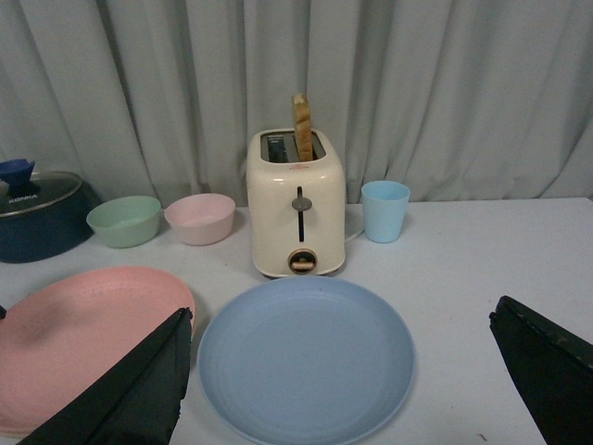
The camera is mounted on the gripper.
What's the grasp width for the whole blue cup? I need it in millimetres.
65

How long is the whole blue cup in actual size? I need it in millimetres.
103

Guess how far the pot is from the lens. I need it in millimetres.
558

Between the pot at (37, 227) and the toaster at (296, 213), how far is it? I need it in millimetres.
407

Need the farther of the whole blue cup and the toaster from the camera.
whole blue cup

